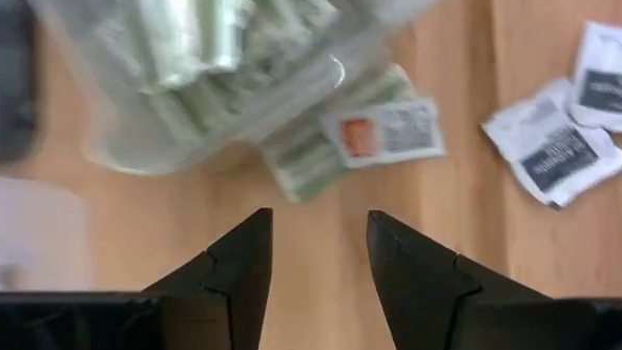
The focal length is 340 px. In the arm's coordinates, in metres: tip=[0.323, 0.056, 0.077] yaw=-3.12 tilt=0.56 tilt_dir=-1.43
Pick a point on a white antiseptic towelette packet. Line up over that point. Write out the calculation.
White antiseptic towelette packet: at (563, 156)
Spot straight below the gripper: (325, 237)
Offset right in the picture: about 0.124 m
Offset up in the picture: about 0.040 m
Picture right, in the arm's axes = (cos(yaw), sin(yaw)) = (cos(-3.12), sin(-3.12)) = (-1.000, -0.022)
Picture up, in the arm's axes = (-sin(yaw), cos(yaw)) = (0.022, -1.000)
Move = offset right * picture right + offset up * picture up = 0.124 * (-1.000, -0.022) + 0.040 * (0.022, -1.000) = (-0.123, -0.043) m
Goal = tip + move = (0.323, 0.056) + (-0.123, -0.043) = (0.200, 0.013) m
Distance to move = sqrt((-0.123)^2 + (-0.043)^2) = 0.130 m
Lined up already (within 0.02 m)? 0.130 >= 0.02, so no
